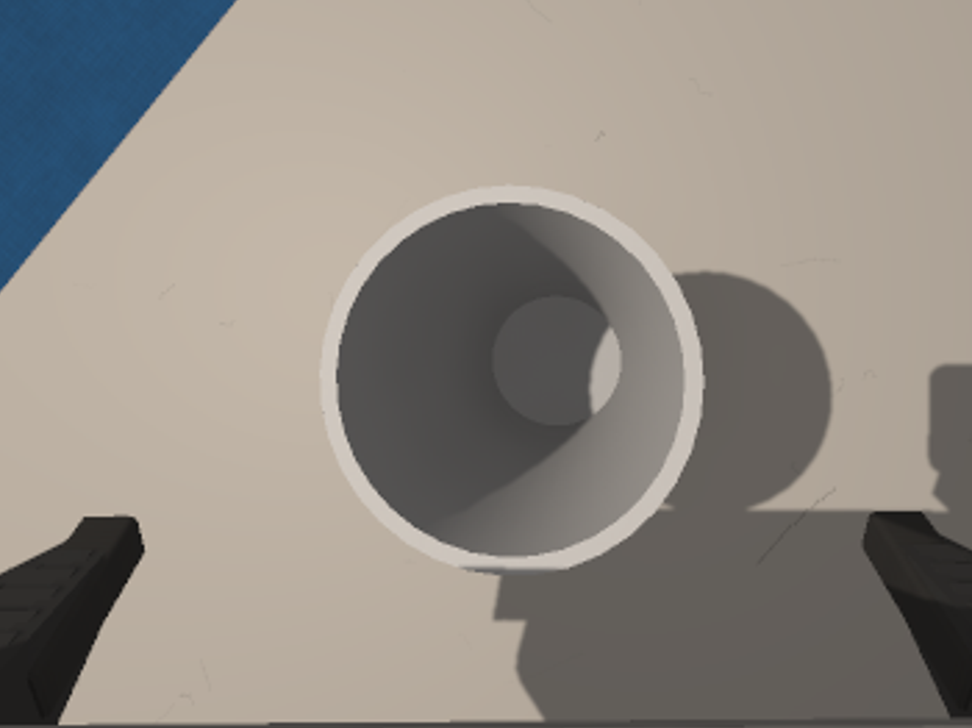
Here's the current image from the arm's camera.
Measured left/right from the fingertips, the spot at 651,48 sits 5 cm right.
To be level with the cup seen at 512,379, the gripper must still advance 11 cm.
The side offset from the fingertips to the spot at 342,101 works out to 5 cm left.
